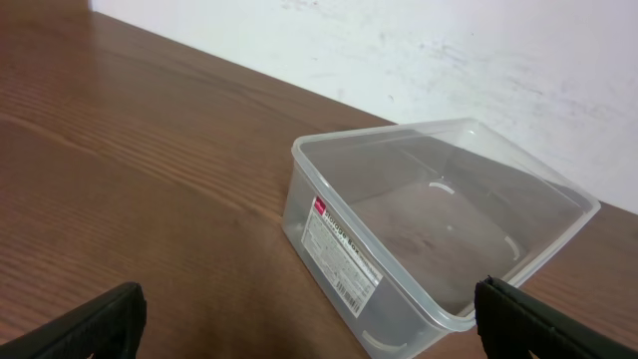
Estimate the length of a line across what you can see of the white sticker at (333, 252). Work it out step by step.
Real span ~ 7.8 cm
Edge pixels: (308, 220), (369, 297)
Span in the image = sqrt((369 - 308)**2 + (297 - 220)**2) = 98 px
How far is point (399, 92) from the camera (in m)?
0.58
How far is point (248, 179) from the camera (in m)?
0.37
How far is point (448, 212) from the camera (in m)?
0.44
